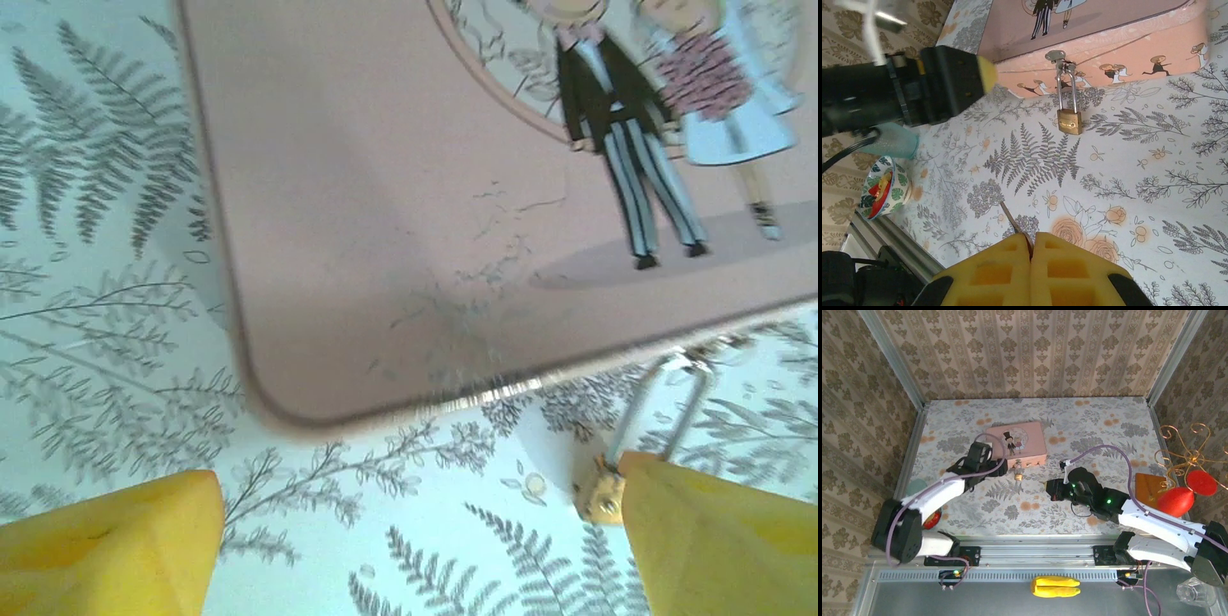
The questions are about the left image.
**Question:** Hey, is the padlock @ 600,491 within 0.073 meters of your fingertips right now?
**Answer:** no

